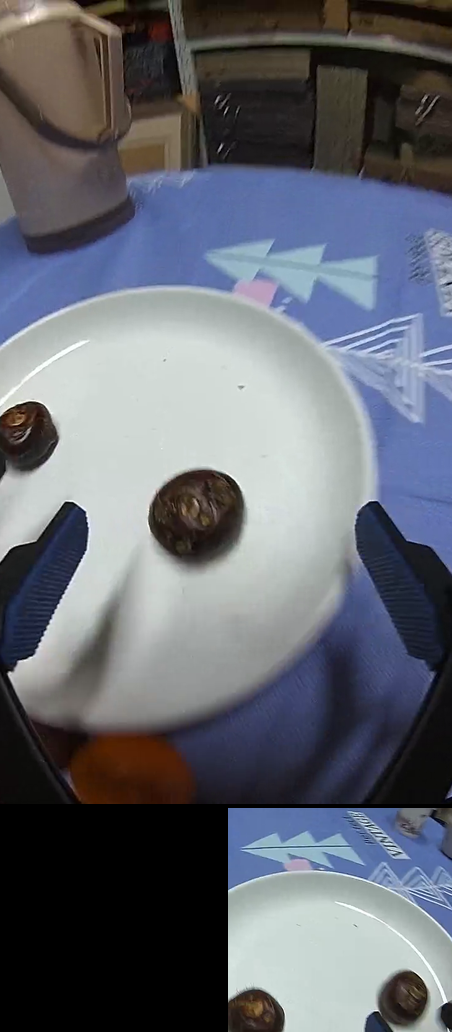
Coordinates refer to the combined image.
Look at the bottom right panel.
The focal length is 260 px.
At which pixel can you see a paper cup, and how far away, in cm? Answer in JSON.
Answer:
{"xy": [413, 811], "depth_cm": 43.7}

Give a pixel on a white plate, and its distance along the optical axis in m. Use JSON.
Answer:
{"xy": [316, 913], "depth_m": 0.247}

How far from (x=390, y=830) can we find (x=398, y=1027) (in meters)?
0.380

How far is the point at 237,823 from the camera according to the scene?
36.6 centimetres

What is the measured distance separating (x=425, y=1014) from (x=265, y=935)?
0.157 m

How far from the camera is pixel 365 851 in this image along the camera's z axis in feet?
1.256

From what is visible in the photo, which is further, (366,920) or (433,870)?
(433,870)

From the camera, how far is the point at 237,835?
0.339m

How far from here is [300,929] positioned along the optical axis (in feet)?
0.757

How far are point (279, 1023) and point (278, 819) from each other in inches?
13.80

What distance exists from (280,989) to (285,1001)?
0.037 feet

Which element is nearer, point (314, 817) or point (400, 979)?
point (400, 979)

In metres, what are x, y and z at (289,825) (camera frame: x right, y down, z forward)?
(-0.075, -0.156, 0.391)

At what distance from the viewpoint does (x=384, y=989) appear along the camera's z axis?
19.4cm

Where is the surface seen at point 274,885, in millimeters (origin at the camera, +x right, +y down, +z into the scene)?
(-60, -33, 231)

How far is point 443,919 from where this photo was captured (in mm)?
314

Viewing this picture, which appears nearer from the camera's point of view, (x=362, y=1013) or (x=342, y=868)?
(x=362, y=1013)

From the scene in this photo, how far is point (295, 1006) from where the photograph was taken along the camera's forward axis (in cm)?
18.0

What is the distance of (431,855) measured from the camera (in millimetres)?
442
